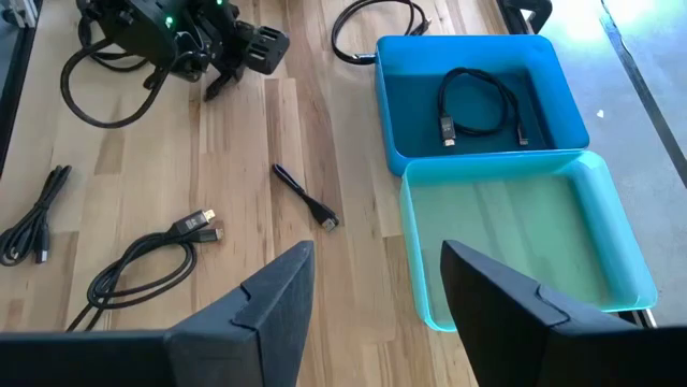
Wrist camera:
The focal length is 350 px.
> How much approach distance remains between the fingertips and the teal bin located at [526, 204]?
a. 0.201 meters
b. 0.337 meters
b.
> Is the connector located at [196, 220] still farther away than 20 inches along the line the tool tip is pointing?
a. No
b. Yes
a.
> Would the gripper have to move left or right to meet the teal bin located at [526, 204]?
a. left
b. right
b.
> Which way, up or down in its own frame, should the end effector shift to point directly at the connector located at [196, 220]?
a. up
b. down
b.
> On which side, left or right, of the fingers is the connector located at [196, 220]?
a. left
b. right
a.
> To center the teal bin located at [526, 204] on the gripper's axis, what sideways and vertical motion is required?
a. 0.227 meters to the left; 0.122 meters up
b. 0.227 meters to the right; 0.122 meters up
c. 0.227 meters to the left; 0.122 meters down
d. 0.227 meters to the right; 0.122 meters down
d.
